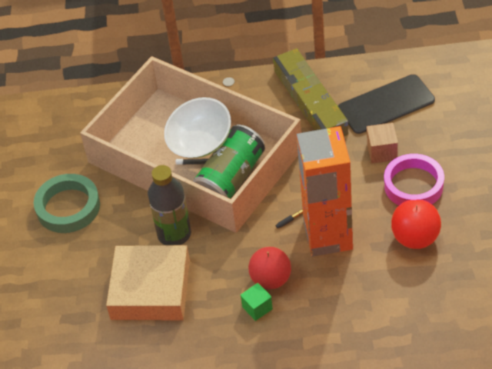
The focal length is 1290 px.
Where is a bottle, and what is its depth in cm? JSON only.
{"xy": [168, 207], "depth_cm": 196.2}
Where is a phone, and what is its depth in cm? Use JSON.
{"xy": [387, 103], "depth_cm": 218.3}
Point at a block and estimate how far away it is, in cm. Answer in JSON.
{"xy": [382, 143], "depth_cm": 208.1}
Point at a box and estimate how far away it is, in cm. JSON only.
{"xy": [326, 191], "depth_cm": 188.4}
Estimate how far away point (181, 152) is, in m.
2.083
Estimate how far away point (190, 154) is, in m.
2.083
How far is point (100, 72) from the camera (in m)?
3.509
